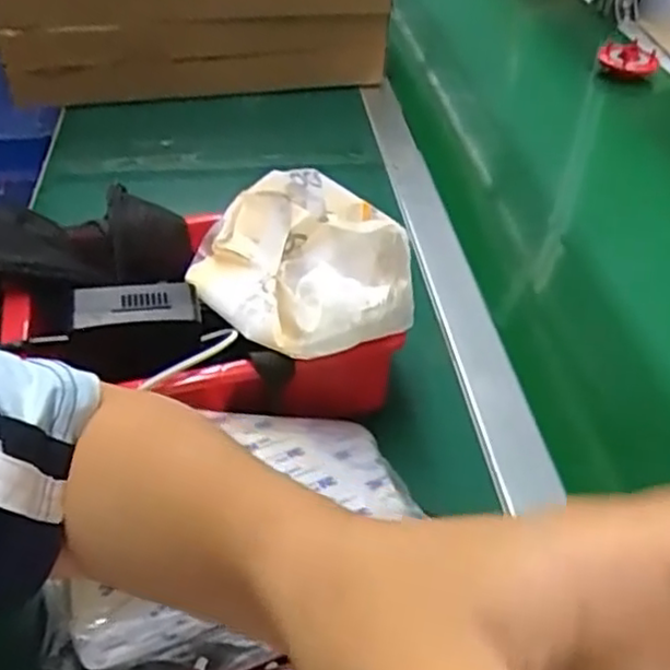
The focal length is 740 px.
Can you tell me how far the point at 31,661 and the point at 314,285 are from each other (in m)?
0.244

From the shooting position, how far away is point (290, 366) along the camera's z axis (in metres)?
0.445

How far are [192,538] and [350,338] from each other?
8.86 inches

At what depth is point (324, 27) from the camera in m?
0.858

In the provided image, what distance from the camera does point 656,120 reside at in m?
0.969

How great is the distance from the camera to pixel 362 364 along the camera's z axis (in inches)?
18.61

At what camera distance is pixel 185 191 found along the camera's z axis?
752 millimetres

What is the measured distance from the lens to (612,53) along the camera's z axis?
104.3 cm

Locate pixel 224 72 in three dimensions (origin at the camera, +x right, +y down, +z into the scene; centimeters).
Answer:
(-13.0, -30.9, 86.3)

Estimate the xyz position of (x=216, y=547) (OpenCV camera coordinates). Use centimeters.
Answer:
(-3.3, 5.9, 21.0)

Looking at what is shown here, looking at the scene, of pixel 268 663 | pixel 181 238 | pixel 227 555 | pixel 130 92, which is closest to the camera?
pixel 227 555

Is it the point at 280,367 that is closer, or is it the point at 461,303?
the point at 280,367

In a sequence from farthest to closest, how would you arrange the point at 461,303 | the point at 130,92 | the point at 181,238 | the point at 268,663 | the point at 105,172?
the point at 130,92
the point at 105,172
the point at 461,303
the point at 181,238
the point at 268,663

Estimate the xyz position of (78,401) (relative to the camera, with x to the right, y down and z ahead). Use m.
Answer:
(-0.104, 0.027, 0.307)

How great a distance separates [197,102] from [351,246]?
0.503 metres

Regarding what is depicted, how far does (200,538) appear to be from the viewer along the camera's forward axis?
220mm

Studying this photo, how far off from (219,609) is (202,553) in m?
0.016

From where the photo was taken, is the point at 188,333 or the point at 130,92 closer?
the point at 188,333

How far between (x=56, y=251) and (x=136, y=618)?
26.6 centimetres

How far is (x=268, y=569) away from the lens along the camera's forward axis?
7.13 inches

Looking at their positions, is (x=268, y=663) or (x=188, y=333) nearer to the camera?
(x=268, y=663)

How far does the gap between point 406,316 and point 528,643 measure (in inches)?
13.52

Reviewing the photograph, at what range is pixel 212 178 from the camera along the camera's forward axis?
761 millimetres
